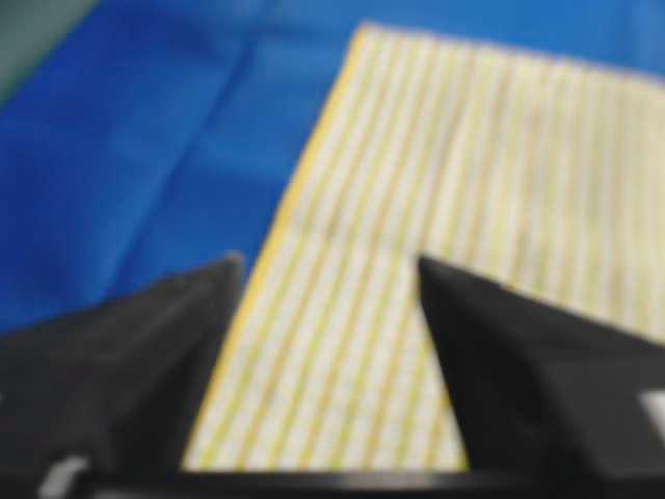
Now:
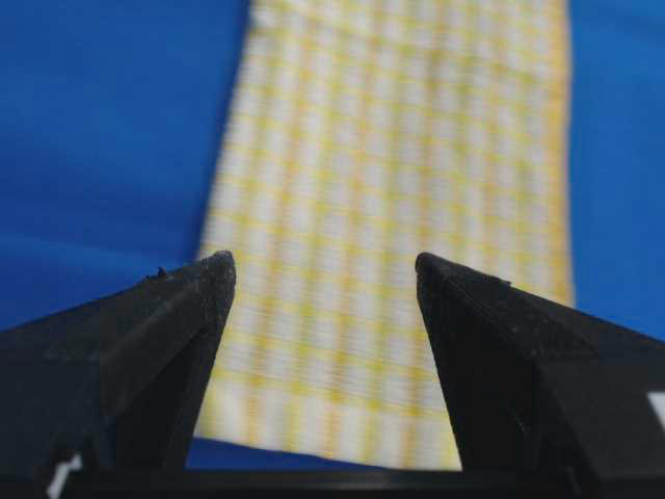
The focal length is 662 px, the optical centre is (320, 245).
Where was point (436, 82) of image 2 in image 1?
hidden
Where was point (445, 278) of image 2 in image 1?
on the gripper
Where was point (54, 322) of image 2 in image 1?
on the gripper
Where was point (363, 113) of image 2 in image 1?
hidden
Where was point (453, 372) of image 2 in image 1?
on the gripper
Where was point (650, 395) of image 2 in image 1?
on the gripper
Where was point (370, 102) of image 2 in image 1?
hidden
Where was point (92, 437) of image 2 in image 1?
on the gripper
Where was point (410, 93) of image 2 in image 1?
hidden
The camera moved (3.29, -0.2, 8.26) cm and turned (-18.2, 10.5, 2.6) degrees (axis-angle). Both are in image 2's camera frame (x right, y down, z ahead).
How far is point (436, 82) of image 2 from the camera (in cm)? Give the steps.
In image 1: hidden, so can't triangulate
Depth: about 27.2 cm
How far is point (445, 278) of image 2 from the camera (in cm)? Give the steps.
In image 1: it moves with the camera, so can't triangulate
Depth: about 14.0 cm
